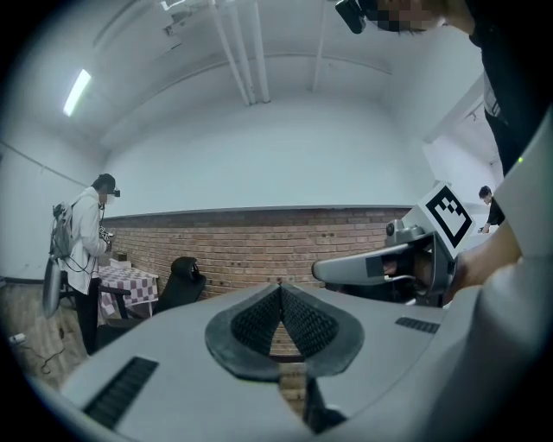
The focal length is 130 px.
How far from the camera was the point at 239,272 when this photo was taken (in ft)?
3.462

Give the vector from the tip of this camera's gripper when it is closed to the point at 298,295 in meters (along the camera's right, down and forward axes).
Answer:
(0.007, 0.002, -0.024)

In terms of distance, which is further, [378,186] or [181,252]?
[181,252]

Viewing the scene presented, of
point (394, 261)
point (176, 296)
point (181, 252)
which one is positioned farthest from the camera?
point (181, 252)

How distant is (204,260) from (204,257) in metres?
0.024

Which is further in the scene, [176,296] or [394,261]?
[176,296]

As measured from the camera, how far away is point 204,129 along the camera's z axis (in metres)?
1.262

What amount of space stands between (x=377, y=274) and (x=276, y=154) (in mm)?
1194

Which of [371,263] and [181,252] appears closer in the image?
[371,263]

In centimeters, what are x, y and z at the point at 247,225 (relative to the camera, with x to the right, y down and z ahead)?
(-27.0, 6.1, 113.7)

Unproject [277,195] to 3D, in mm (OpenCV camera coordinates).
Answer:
(-1, -187, 1030)

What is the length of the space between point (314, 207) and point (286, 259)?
489mm

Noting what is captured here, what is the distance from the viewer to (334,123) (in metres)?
1.168

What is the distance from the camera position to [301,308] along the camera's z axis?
7.9 cm

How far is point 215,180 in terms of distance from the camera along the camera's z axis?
109.6 centimetres

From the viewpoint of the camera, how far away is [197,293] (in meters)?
0.731

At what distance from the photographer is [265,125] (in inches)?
47.35

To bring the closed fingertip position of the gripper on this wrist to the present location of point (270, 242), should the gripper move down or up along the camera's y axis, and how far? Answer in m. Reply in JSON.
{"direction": "down", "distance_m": 0.145}

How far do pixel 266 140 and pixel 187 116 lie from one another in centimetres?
141.6

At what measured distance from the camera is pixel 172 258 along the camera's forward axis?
111.1cm

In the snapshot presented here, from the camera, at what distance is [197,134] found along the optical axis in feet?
4.124

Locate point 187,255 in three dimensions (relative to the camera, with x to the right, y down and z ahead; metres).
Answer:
(-0.883, 0.365, 1.109)

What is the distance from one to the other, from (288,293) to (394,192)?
1441 millimetres

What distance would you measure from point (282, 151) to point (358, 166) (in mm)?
717

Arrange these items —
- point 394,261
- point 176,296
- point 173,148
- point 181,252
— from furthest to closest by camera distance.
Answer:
point 173,148 → point 181,252 → point 176,296 → point 394,261

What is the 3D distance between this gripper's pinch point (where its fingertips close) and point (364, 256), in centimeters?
8.1

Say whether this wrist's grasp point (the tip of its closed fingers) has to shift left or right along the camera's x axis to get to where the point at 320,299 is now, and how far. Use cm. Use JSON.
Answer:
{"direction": "right", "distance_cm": 1.9}
